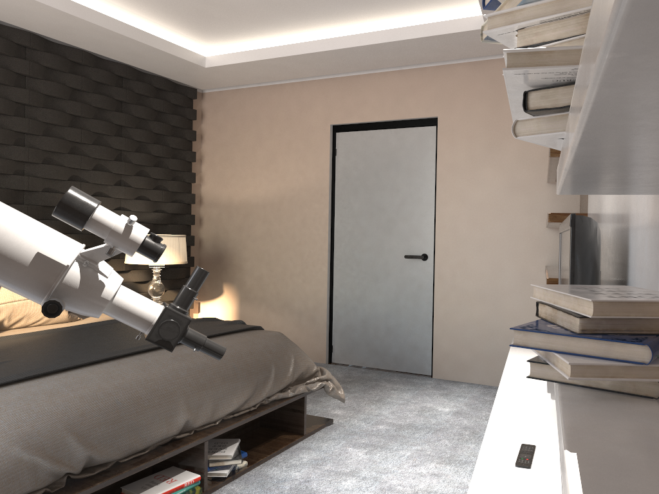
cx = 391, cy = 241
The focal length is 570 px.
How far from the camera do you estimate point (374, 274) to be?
482cm

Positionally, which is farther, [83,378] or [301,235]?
[301,235]

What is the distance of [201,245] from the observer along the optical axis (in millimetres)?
5566

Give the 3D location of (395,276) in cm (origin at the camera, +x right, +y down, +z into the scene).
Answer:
(3, 30, 473)

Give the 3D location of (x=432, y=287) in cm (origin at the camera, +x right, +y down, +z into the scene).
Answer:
(33, 38, 459)

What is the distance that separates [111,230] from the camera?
728mm

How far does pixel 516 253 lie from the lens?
425cm

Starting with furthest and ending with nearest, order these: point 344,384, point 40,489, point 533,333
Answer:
point 344,384, point 40,489, point 533,333

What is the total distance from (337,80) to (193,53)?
3.90ft

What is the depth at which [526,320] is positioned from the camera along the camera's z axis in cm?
422

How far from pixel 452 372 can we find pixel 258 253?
6.93ft

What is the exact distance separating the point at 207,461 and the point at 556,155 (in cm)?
215

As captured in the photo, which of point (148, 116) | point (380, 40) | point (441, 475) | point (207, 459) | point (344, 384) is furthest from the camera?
point (148, 116)

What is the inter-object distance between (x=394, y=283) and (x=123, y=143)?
8.21ft

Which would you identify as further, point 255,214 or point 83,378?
point 255,214

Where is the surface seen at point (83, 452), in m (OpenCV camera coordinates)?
(-1.04, 0.71, 1.91)

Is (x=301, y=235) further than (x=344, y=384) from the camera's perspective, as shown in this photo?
Yes

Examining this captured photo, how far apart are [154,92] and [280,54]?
4.40ft

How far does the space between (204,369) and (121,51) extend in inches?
117

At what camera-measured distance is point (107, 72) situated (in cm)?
448

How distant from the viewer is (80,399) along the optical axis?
2005 millimetres

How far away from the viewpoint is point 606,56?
0.86ft

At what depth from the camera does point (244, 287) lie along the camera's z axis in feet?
17.5
